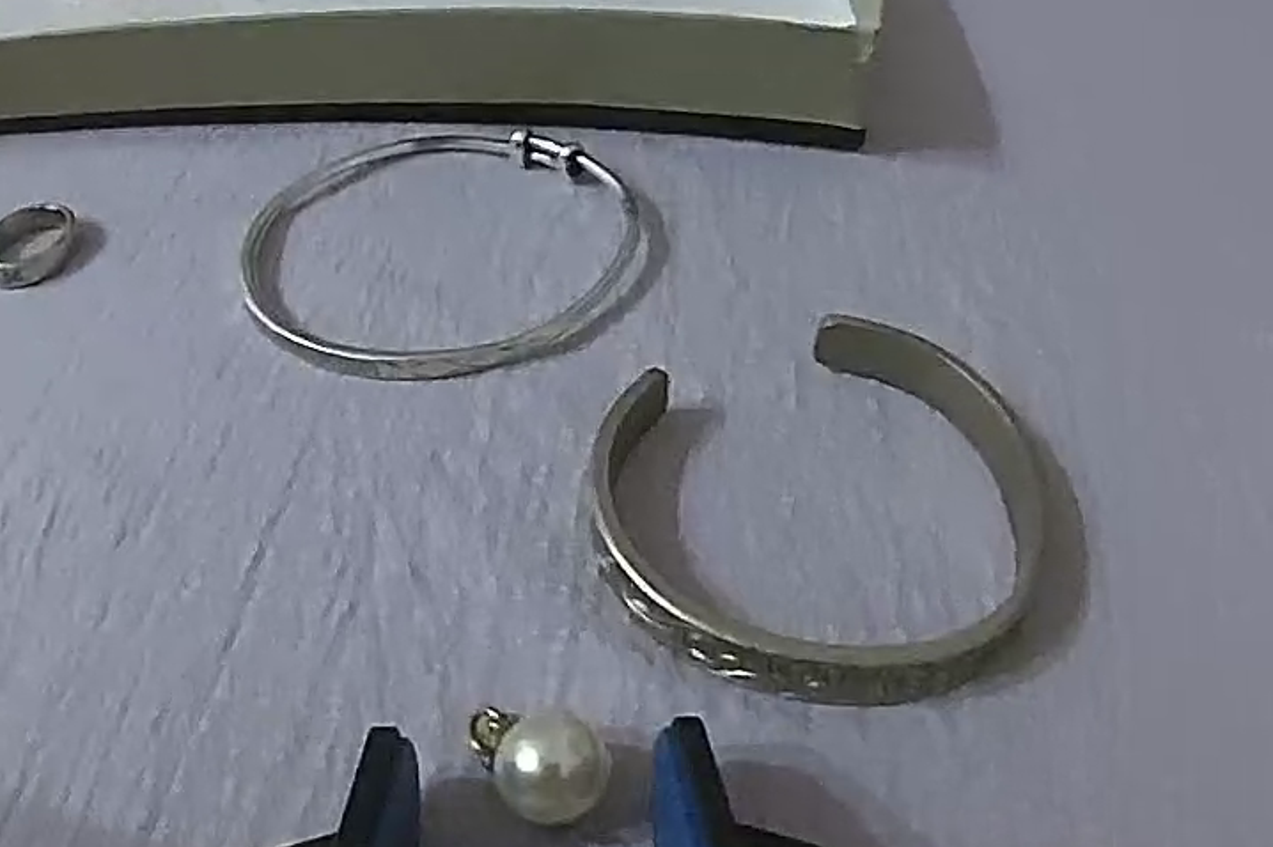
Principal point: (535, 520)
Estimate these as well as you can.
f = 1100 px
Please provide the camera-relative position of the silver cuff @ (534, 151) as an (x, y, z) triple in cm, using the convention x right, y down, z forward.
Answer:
(0.0, -6.8, 21.7)
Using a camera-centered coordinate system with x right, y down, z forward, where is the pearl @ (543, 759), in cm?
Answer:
(0.1, 3.2, 12.6)
